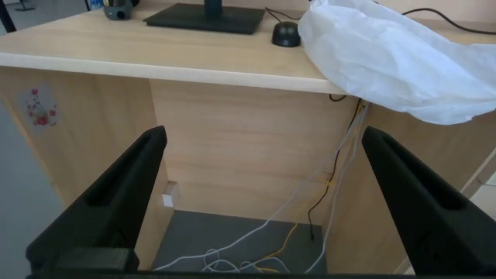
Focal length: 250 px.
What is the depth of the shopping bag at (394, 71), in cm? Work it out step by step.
True size ≈ 9.7 cm
Edge pixels: (382, 105), (413, 21)
Apparent size = sqrt((413 - 382)^2 + (105 - 21)^2) = 90 px
Distance = focal length * true size / apparent size = 250 * 9.7 / 90 = 26.9 cm
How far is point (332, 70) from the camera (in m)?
0.299
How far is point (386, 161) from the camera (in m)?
0.111
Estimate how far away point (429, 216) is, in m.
0.082
